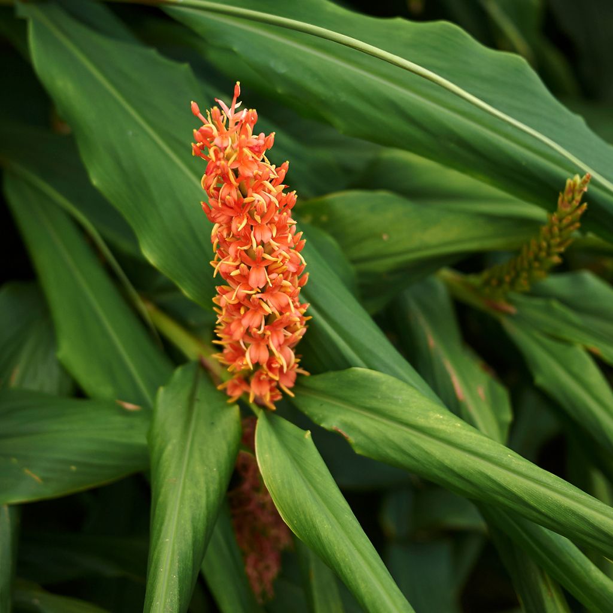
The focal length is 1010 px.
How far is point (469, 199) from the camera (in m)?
0.779
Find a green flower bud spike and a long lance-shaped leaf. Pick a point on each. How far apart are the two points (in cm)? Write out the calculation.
Green flower bud spike: pixel (539, 246), depth ~ 66.8 cm
Long lance-shaped leaf: pixel (85, 306), depth ~ 71.5 cm
Difference across the image ~ 31.4 cm
Depth difference = 71.5 - 66.8 = 4.7 cm
Distance = sqrt(difference across the image**2 + depth difference**2) = sqrt(31.4**2 + 4.7**2) = 31.7 cm
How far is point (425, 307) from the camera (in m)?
0.770
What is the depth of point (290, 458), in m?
0.569
